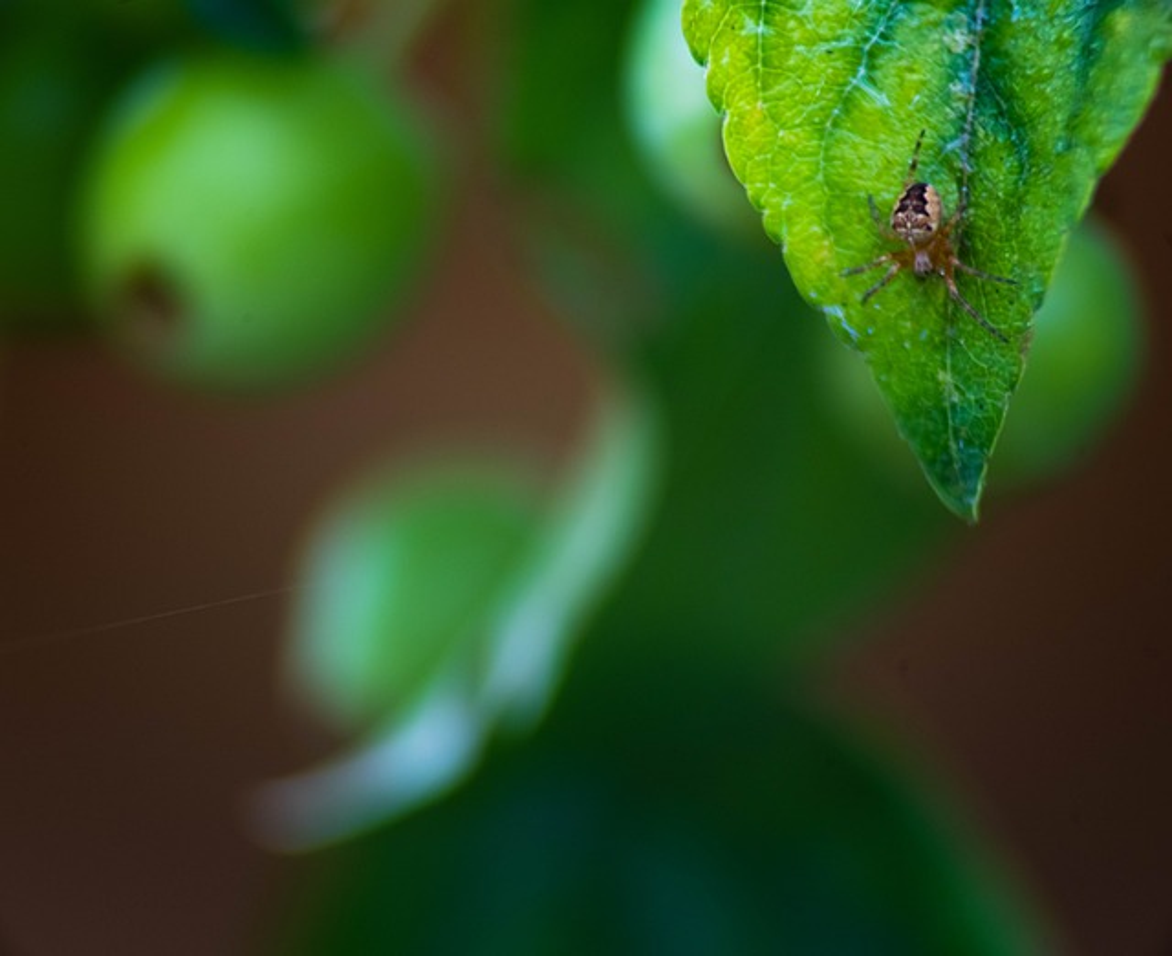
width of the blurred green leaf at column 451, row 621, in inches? 0.9
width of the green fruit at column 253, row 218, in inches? 1.0
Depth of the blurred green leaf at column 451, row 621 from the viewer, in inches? 9.0
